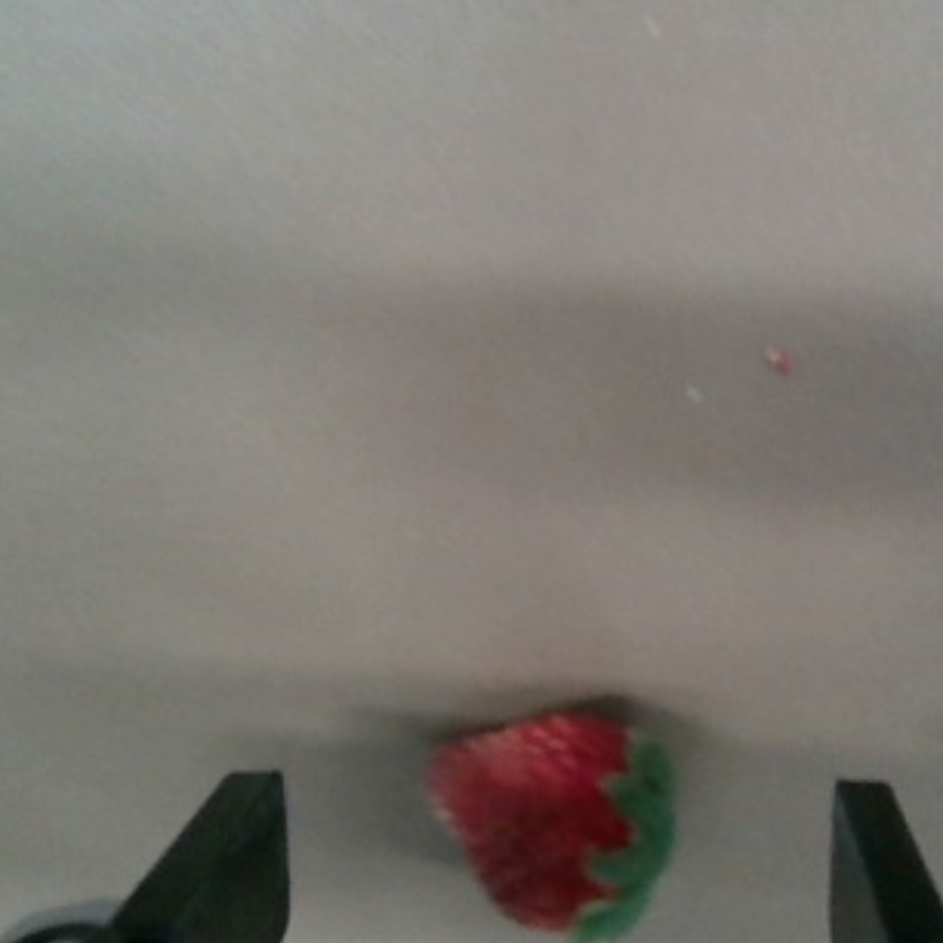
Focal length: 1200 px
Question: For a two-finger grasp, how wide is the strawberry?
a: 2.9 cm b: 1.4 cm
Answer: a: 2.9 cm

Question: the depth at the strawberry?
a: 16.7 cm b: 23.8 cm
Answer: a: 16.7 cm

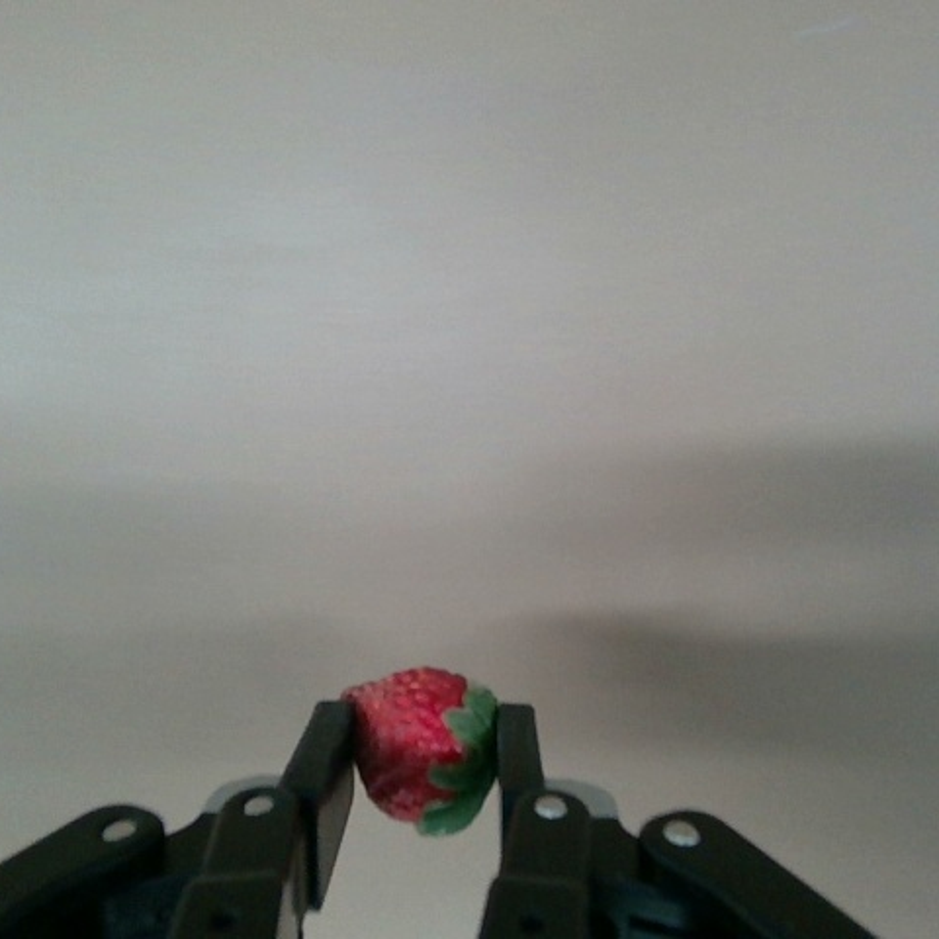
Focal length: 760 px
Question: For a two-finger grasp, how wide is the red strawberry?
a: 21.1 cm b: 10.7 cm c: 2.7 cm d: 5.4 cm
Answer: c: 2.7 cm

Question: the depth at the red strawberry?
a: 22.6 cm b: 14.4 cm c: 9.1 cm
Answer: b: 14.4 cm

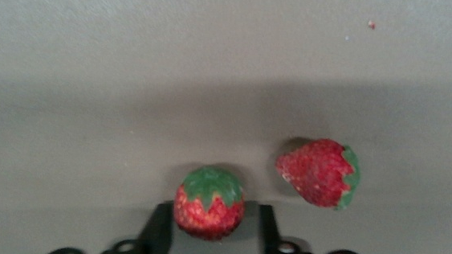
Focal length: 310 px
Question: the depth at the red strawberry seen at x=321, y=171?
a: 13.0 cm b: 45.9 cm c: 19.8 cm d: 30.1 cm
Answer: a: 13.0 cm

